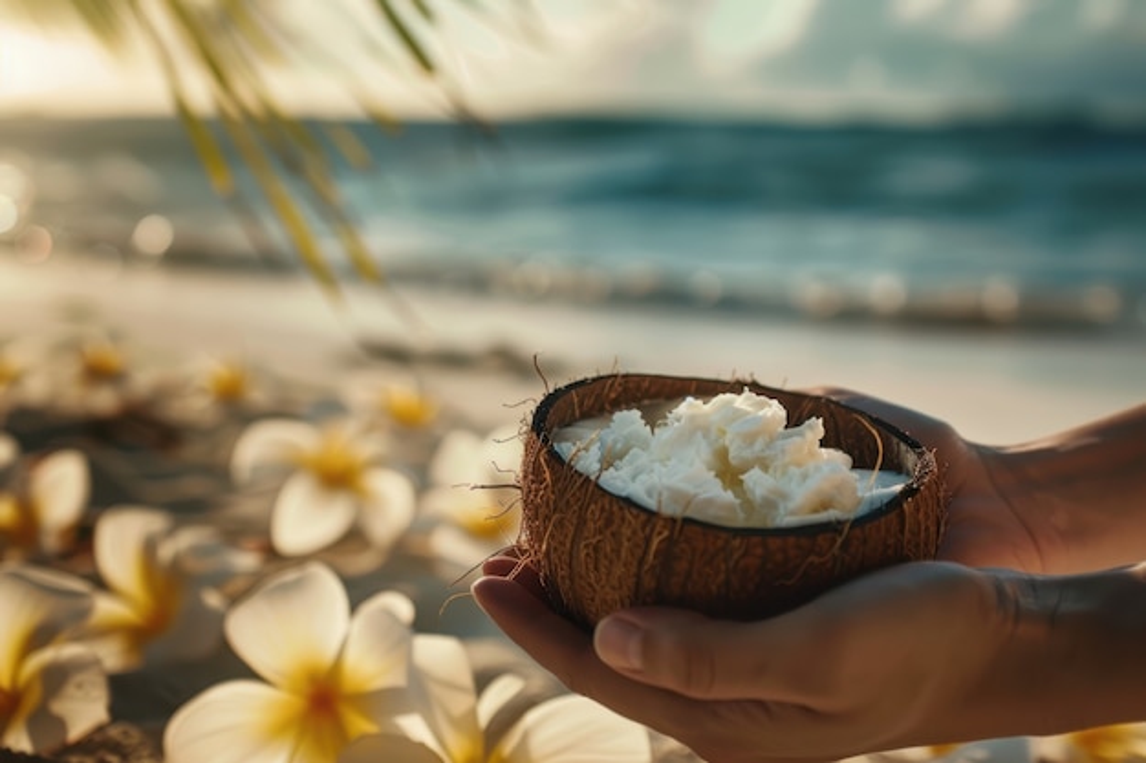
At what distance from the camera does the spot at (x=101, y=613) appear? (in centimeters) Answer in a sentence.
From the lens, the spot at (x=101, y=613) is about 59.1 centimeters away.
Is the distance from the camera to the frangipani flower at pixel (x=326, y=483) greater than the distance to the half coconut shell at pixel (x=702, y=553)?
yes
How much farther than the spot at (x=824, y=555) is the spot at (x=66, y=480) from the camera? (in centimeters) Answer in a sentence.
The offset in depth of the spot at (x=66, y=480) relative to the spot at (x=824, y=555) is 23.6 centimeters.
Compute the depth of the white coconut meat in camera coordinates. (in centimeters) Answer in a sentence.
The white coconut meat has a depth from the camera of 48.3 centimeters.
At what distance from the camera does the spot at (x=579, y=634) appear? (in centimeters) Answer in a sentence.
The depth of the spot at (x=579, y=634) is 49.4 centimeters.
